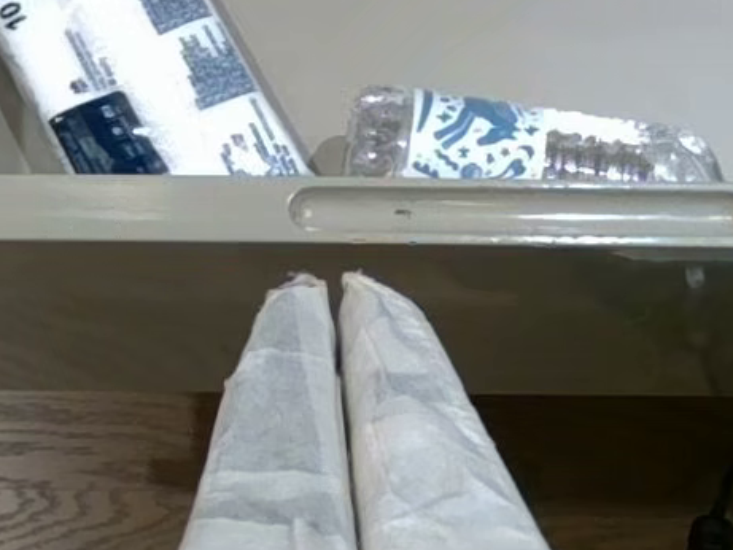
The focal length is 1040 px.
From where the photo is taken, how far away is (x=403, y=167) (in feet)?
1.39

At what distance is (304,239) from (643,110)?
317 mm

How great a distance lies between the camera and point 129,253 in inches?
10.36

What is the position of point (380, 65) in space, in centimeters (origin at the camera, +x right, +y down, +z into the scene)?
(0.5, -10.0, 51.6)

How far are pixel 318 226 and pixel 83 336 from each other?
12.3cm

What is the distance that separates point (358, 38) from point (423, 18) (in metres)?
0.03

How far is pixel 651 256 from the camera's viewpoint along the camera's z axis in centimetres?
27.7

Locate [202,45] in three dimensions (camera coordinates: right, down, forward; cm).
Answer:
(-7.4, -10.1, 46.1)

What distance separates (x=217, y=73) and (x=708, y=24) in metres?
0.25

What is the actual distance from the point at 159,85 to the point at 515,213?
0.760 feet

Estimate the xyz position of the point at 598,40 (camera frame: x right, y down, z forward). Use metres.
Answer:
(0.111, -0.114, 0.537)

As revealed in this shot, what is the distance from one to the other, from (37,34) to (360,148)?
150mm

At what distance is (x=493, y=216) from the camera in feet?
0.88

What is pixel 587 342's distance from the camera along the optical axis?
359mm

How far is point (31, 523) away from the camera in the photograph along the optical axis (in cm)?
79.6

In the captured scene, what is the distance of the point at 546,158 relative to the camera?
0.43 meters

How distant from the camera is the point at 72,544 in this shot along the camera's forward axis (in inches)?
31.32

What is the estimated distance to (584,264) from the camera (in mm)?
283

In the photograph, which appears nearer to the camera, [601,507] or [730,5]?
[730,5]

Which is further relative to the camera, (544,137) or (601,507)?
(601,507)
